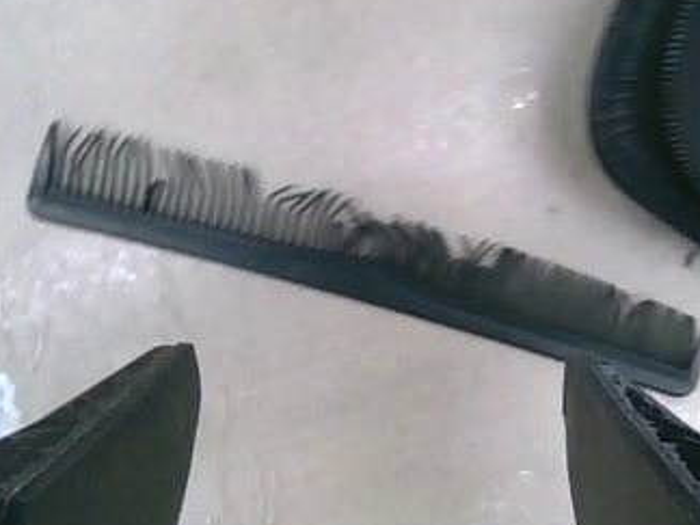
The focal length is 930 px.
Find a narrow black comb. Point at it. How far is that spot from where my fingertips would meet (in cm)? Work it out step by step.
Where the fingertips would meet: at (376, 372), depth ≈ 14.8 cm
Narrow black comb: at (124, 189), depth ≈ 22.9 cm
Forward = object depth − fingertip depth = 22.9 − 14.8 = 8.1 cm
Right of the fingertips ≈ -6.7 cm
Down from the fingertips ≈ -3.2 cm
Straight-line distance = √(forward² + right² + down²) = √(8.1² + (-6.7)² + (-3.2)²) = 11.0 cm
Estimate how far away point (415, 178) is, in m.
0.233
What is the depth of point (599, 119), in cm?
19.6
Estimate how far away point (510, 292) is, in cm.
23.2
